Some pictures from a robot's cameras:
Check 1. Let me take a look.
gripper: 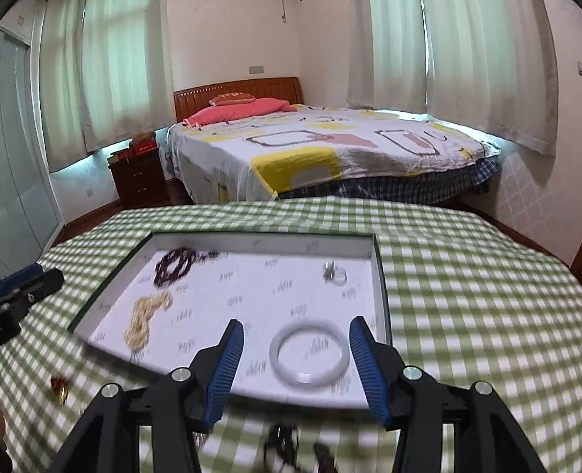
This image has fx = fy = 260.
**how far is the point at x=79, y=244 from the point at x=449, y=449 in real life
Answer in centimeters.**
71.7

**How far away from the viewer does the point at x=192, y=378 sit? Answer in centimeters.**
6.7

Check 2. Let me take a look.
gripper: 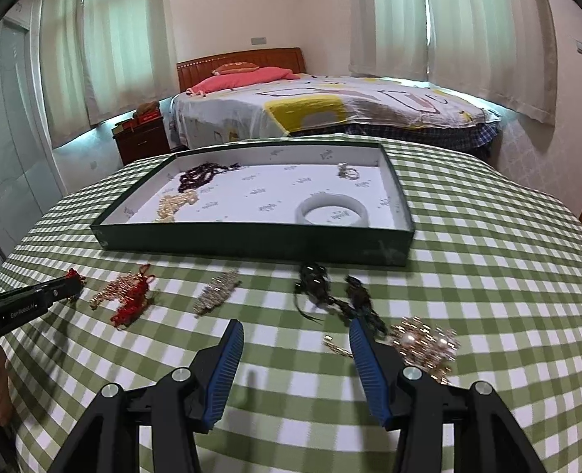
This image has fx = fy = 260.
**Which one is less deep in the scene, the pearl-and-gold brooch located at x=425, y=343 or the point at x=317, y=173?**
pearl-and-gold brooch located at x=425, y=343

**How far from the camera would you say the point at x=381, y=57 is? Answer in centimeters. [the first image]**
144.6

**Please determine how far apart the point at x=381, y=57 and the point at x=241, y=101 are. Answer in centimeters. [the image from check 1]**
122.6

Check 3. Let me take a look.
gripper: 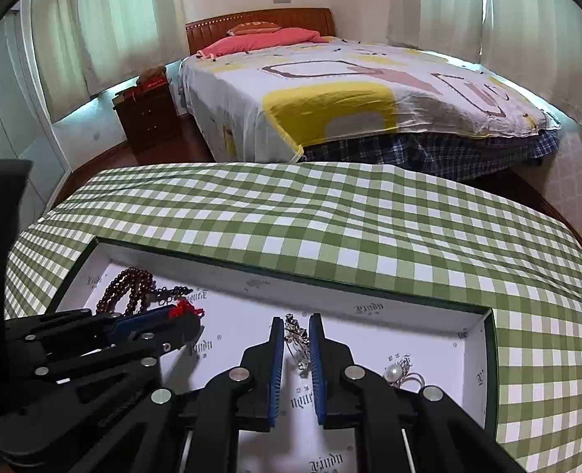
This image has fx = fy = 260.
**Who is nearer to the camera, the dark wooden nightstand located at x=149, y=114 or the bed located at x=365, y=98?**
bed

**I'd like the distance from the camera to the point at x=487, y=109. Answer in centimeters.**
49.3

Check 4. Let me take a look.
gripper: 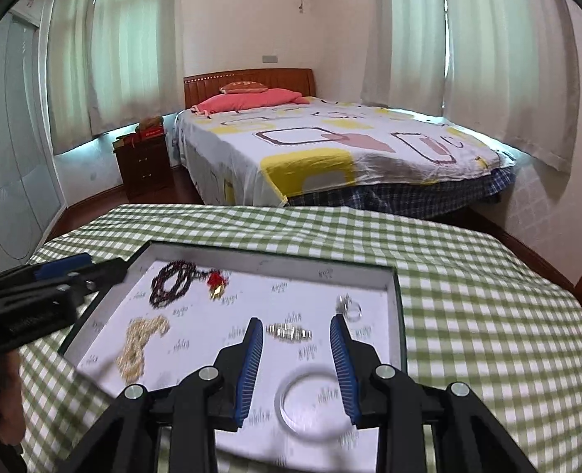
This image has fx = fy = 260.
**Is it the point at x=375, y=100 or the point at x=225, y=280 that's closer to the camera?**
point at x=225, y=280

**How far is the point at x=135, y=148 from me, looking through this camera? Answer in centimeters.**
170.7

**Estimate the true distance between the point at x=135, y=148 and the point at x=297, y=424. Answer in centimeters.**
219.2

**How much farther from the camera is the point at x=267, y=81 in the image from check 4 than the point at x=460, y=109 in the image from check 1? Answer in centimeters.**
113.4

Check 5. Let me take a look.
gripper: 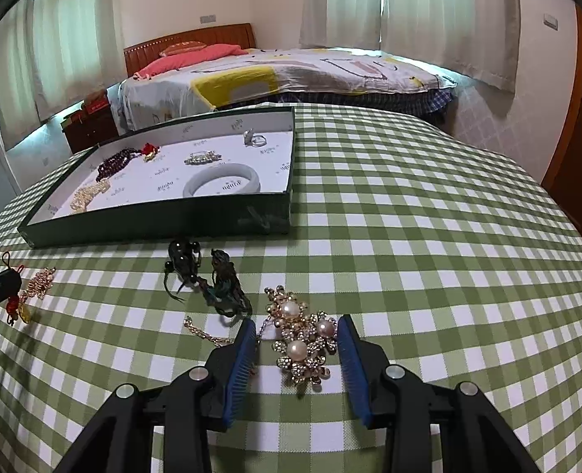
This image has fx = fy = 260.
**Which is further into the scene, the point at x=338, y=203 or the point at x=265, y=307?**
point at x=338, y=203

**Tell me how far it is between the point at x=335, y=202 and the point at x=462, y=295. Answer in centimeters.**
12.1

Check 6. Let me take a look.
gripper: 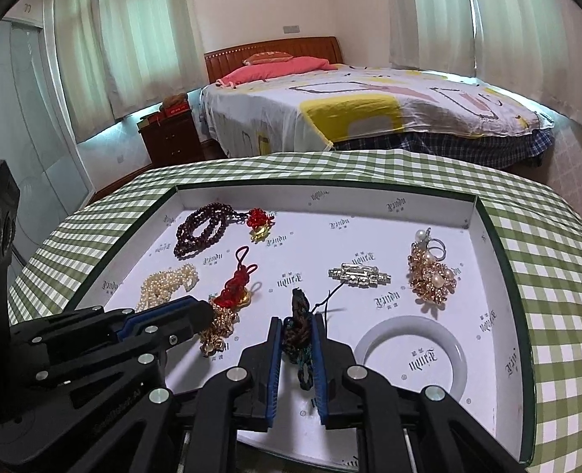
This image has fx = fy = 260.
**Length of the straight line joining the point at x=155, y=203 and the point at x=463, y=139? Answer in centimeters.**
73.1

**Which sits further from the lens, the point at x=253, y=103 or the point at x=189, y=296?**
point at x=253, y=103

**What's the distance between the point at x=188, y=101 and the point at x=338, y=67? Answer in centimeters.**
133.1

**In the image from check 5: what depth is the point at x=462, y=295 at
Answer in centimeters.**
13.4

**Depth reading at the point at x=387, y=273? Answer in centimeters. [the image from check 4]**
26.6

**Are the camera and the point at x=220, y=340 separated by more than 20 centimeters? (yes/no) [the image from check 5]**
no

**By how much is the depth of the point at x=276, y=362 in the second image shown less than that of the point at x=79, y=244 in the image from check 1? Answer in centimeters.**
31.0

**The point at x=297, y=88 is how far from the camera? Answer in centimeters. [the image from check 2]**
83.9

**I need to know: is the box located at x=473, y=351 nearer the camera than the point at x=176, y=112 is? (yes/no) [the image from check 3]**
yes

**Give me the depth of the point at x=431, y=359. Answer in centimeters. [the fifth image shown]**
10.7

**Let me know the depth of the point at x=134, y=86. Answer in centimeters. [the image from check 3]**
145.2

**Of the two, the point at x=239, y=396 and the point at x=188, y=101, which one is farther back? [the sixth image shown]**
point at x=188, y=101

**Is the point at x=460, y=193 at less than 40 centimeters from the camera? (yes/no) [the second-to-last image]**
yes

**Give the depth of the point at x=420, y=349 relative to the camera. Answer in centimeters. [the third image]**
13.5

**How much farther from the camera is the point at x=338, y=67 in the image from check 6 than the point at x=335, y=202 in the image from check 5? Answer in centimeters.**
171.0

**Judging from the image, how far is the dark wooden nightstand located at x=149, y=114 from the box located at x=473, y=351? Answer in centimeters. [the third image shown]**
215.4

